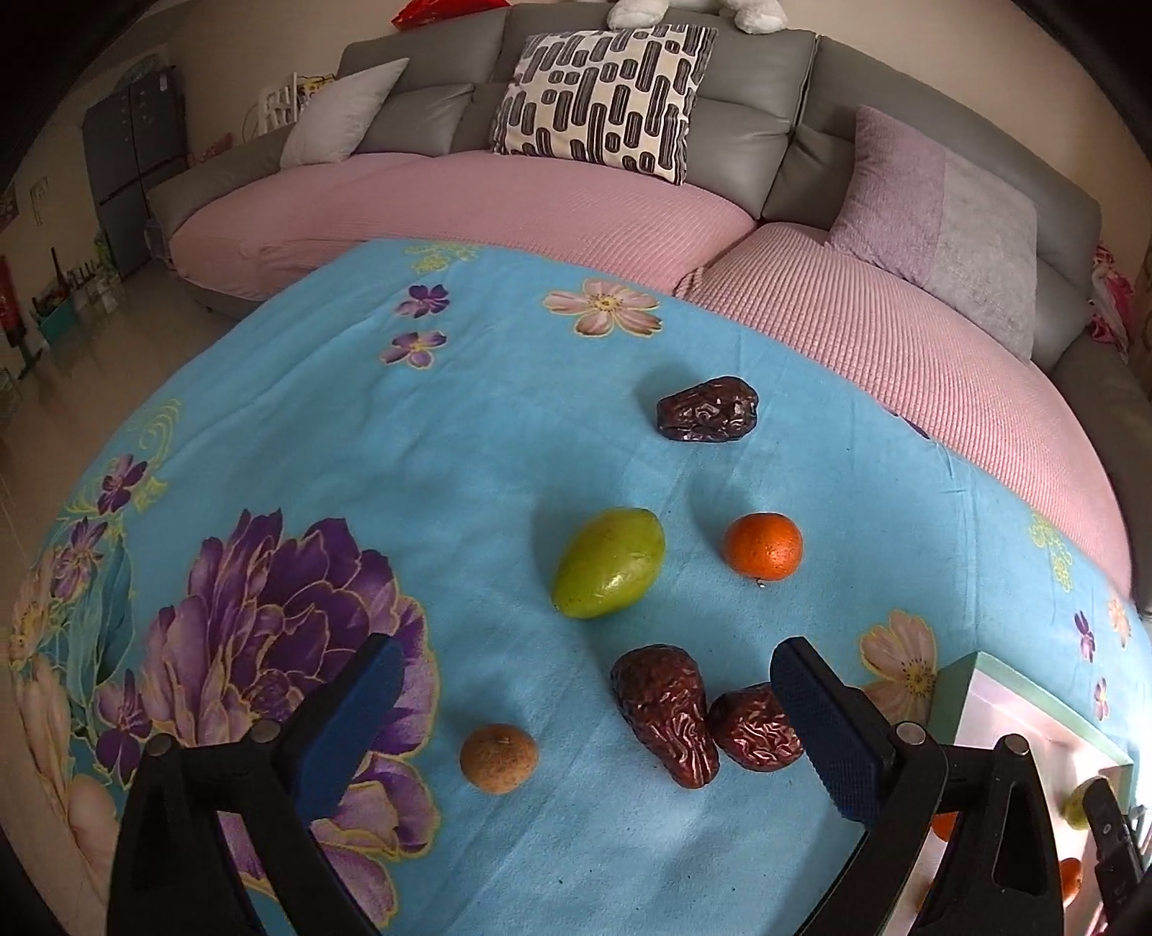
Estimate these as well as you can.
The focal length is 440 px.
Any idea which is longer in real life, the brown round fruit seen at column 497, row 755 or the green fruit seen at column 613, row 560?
The green fruit
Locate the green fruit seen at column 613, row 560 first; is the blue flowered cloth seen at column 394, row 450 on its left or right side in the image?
Left
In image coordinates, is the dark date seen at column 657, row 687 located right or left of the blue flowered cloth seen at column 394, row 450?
Right
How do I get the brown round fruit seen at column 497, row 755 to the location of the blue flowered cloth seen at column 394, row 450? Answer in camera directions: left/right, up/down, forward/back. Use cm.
Left: 7.1 cm, up: 10.9 cm, forward: 9.1 cm
